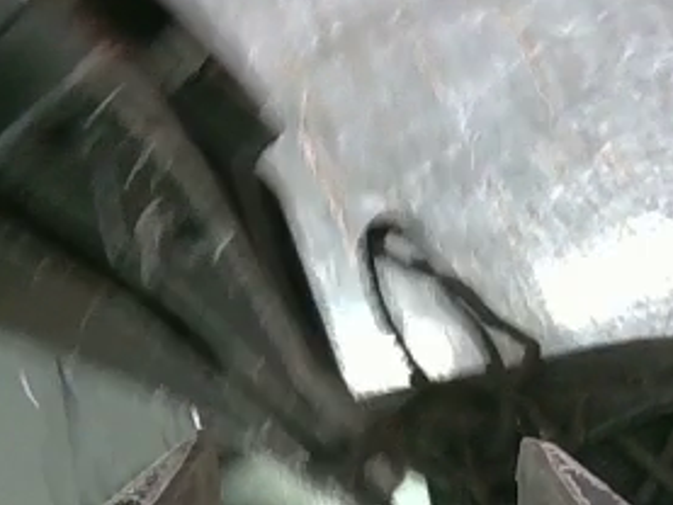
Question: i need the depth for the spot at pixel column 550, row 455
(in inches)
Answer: Roughly 5.4 inches.

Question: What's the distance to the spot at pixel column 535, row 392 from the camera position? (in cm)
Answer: Around 23.4 centimetres.

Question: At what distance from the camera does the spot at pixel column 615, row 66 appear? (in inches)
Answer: Around 13.6 inches.

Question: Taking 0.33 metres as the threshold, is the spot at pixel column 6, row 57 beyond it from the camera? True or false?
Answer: false

